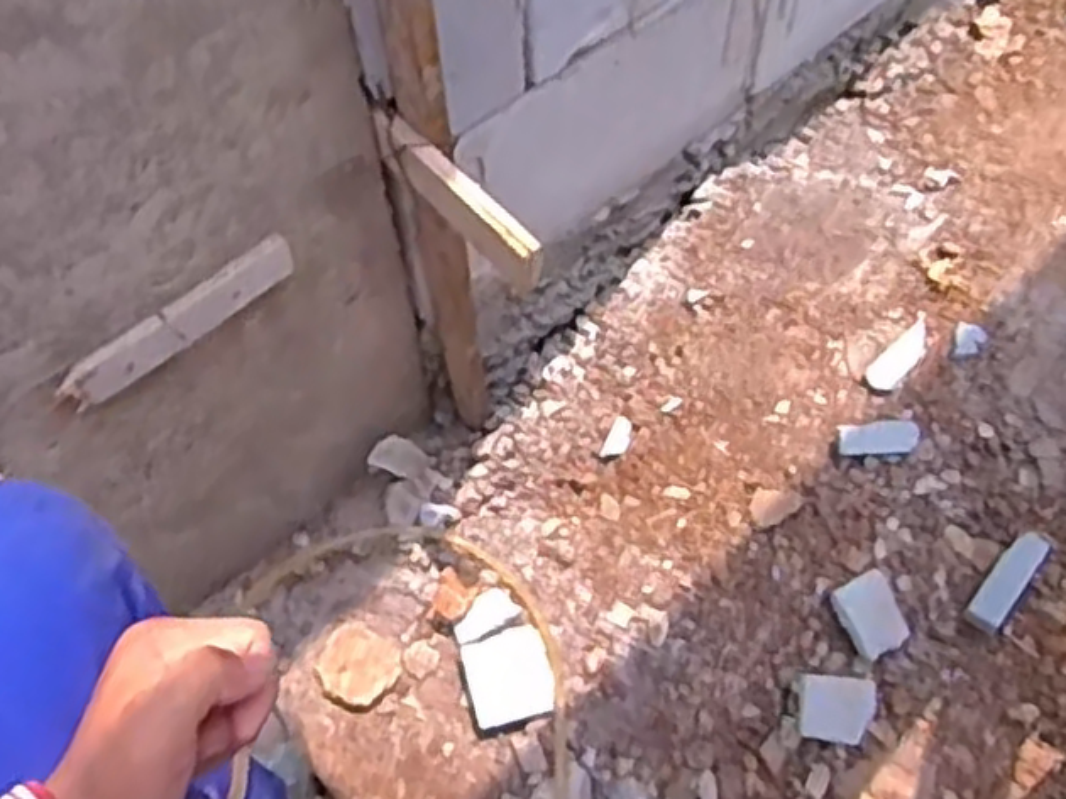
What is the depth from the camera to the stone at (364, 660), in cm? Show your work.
Edge pixels: (372, 629), (335, 703)
Physical size across the view ≈ 7.1 cm
Size in the image = √((372 − 335)² + (703 − 629)²) = 83 px
Focal length ≈ 1080 px
Distance = focal length × physical size ÷ size in the image = 1080 × 7.1 ÷ 83 = 92.4 cm
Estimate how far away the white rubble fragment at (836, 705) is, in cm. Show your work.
Edge pixels: (798, 709), (876, 709)
Physical size across the view ≈ 6.1 cm
Size in the image = 876 − 798 = 78 px
Distance = focal length × physical size ÷ size in the image = 1080 × 6.1 ÷ 78 = 84.5 cm
